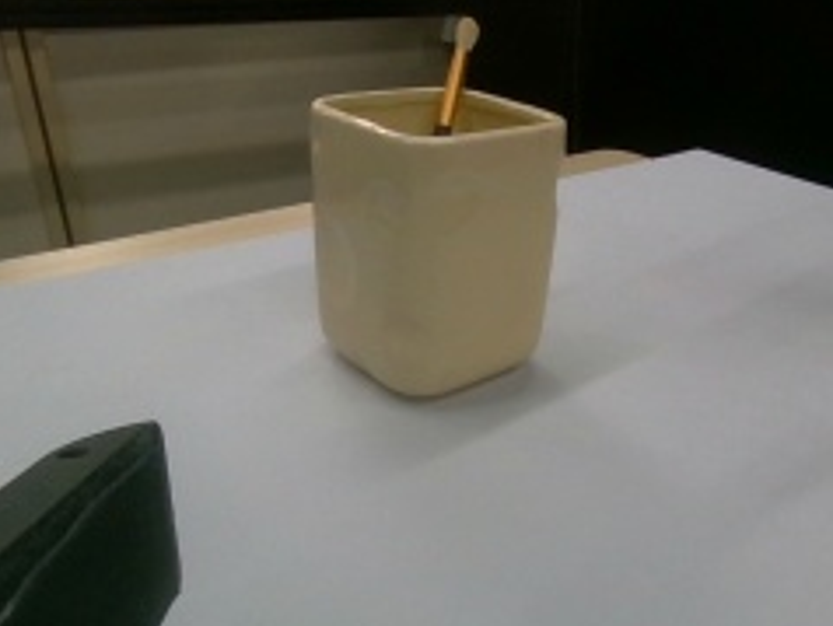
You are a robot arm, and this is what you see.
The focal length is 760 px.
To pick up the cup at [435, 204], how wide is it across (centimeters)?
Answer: I'd say 9.6 centimeters.
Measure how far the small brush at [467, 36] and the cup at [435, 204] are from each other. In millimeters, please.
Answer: ~109 millimeters
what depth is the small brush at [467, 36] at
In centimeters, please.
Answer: 32.8 centimeters.
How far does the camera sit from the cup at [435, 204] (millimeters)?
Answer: Estimated at 266 millimeters.
